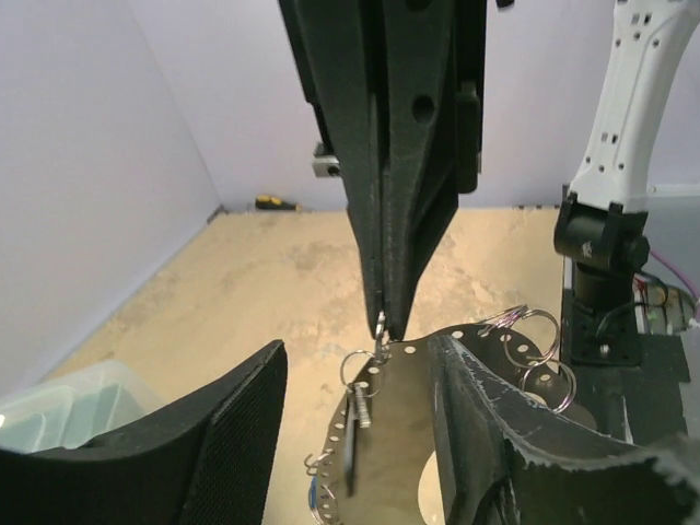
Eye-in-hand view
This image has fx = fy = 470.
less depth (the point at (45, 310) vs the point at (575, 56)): the point at (575, 56)
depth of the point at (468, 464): 4.1 inches
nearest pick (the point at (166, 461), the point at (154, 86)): the point at (166, 461)
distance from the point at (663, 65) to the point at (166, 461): 19.4 inches
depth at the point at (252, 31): 32.5 inches
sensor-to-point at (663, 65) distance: 15.6 inches
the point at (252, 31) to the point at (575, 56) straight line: 21.0 inches
